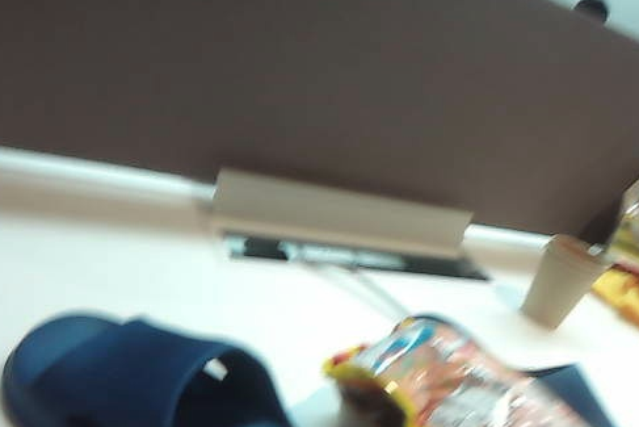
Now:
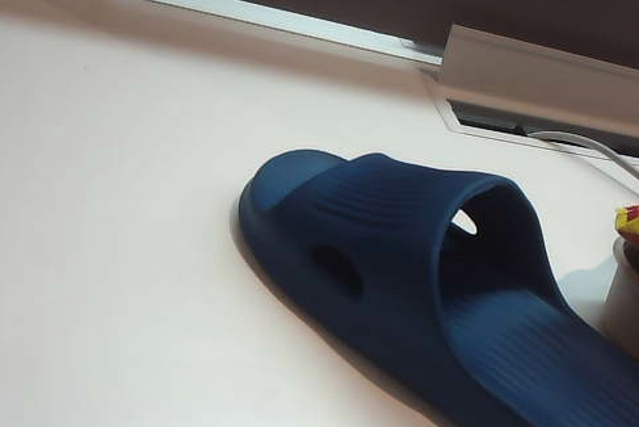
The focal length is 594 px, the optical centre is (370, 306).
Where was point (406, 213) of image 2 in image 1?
[147, 386]
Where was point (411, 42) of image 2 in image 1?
[187, 179]
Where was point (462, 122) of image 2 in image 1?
[233, 254]
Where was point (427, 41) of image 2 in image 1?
[201, 177]
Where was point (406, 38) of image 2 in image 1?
[182, 175]
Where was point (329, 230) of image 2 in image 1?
[84, 402]
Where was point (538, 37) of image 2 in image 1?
[298, 173]
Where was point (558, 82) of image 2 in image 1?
[318, 210]
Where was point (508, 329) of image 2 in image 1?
out of view
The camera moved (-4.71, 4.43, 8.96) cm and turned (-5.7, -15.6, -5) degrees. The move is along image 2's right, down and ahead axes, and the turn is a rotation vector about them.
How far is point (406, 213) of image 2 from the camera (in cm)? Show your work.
Same point in image 1: (147, 386)
Lens distortion: small
Without the rotation = (147, 386) rotated by (5.7, 15.6, 5) degrees = (316, 312)
Shift in y = 312 - 213 = 99 px
Pixels from centre = 312 - 306 = 6 px
Depth = (focal length · move down - pixels from centre · move ahead) / shift = (594 · 4.43 - 6 · 8.96) / 99 = (2631.42 - 53.76) / 99 = 2577.66 / 99 = 26.0 cm
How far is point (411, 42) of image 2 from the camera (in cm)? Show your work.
Same point in image 1: (187, 179)
Lens distortion: small
Without the rotation = (187, 179) rotated by (5.7, 15.6, 5) degrees = (366, 114)
Shift in y = 114 - 42 = 72 px
Pixels from centre = 114 - 306 = -192 px
Depth = (focal length · move down - pixels from centre · move ahead) / shift = (594 · 4.43 - (-192) · 8.96) / 72 = (2631.42 - (-1720.32)) / 72 = 4351.74 / 72 = 60.4 cm
